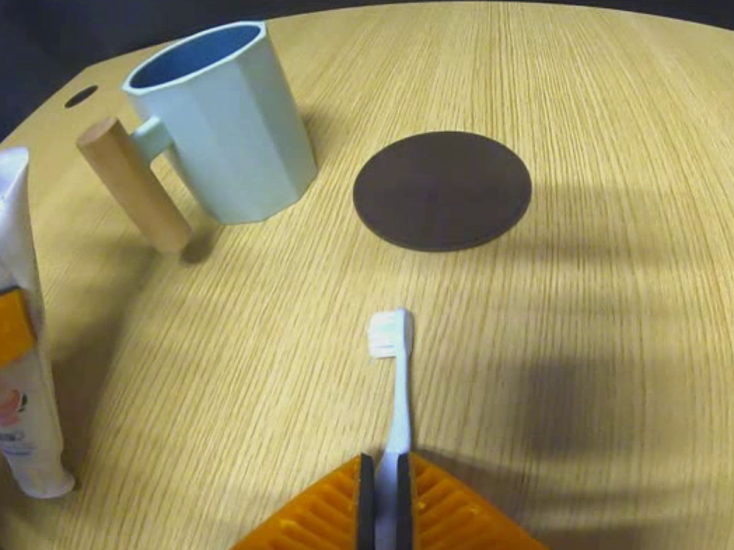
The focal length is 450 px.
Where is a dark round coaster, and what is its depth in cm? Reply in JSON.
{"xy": [446, 179], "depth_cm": 21.2}
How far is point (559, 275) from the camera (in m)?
0.169
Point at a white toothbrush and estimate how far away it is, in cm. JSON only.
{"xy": [390, 326], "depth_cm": 16.7}
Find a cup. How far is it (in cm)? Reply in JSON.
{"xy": [209, 88], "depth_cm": 15.5}
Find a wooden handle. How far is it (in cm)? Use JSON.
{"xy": [109, 149], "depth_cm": 14.0}
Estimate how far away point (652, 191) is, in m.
0.186
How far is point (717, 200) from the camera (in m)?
0.175
